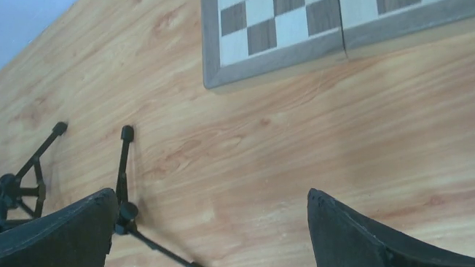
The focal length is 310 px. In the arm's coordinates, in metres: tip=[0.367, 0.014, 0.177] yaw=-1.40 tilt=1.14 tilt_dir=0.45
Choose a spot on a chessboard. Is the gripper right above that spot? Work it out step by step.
Chessboard: pixel (323, 14)
Spot straight below the gripper: (308, 205)
Gap right in the image ≈ 0.032 m
Gap up in the image ≈ 0.164 m
Image right, in the arm's axes = (cos(yaw), sin(yaw)) = (cos(-1.40), sin(-1.40)) = (0.170, -0.985)
Image up, in the arm's axes = (-sin(yaw), cos(yaw)) = (0.985, 0.170)
Move = gap right · image right + gap up · image up = 0.032 · (0.170, -0.985) + 0.164 · (0.985, 0.170) = (0.167, -0.004) m
Target = tip + move = (0.367, 0.014) + (0.167, -0.004) = (0.534, 0.010) m
Length of the move = √(0.167² + (-0.004)²) = 0.167 m
Lined up (within 0.02 m)? 0.167 ≥ 0.02, so no
